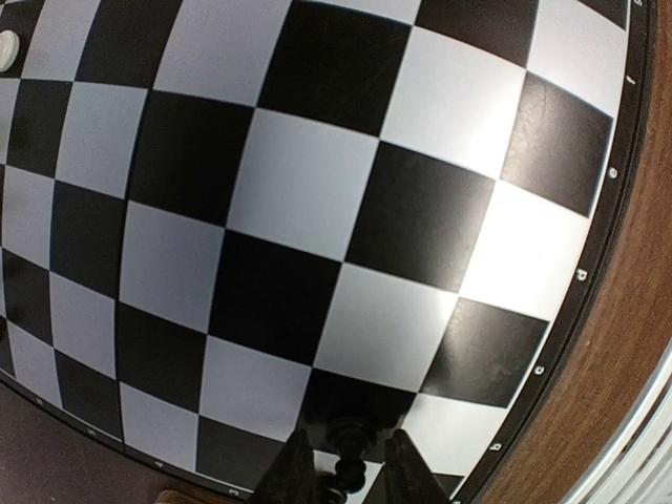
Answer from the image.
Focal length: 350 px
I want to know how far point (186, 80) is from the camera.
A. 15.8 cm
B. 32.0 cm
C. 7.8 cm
C. 7.8 cm

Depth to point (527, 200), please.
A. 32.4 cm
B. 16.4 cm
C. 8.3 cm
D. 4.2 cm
C. 8.3 cm

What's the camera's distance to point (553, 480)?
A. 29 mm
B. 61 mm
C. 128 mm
C. 128 mm

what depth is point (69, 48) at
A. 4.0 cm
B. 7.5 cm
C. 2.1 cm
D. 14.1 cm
B. 7.5 cm

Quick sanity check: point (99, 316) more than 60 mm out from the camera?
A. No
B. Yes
B. Yes

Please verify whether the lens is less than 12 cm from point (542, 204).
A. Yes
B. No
A. Yes

